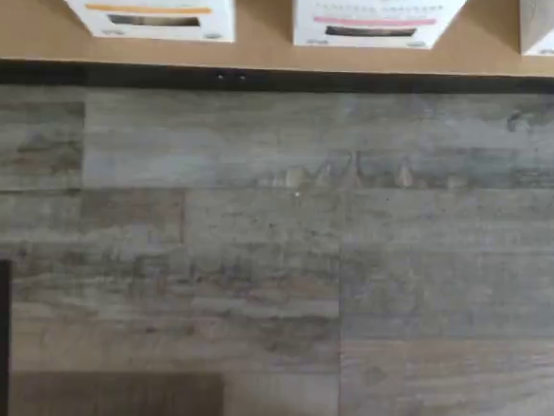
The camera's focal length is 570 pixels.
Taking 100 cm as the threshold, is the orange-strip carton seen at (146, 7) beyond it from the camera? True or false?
false

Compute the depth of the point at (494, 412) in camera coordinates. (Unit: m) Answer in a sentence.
The point at (494, 412) has a depth from the camera of 0.532 m.

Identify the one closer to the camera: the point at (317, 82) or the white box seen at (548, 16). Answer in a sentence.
Of the two, the point at (317, 82) and the white box seen at (548, 16), the one nearest the camera is the white box seen at (548, 16).

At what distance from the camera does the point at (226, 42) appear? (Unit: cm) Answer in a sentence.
The point at (226, 42) is at a depth of 49.5 cm.

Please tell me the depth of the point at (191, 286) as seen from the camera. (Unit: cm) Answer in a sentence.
Along the camera's viewing axis, the point at (191, 286) is 54.6 cm out.

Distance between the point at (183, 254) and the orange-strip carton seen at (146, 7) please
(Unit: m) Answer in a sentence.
Between the point at (183, 254) and the orange-strip carton seen at (146, 7), the distance is 0.227 m.

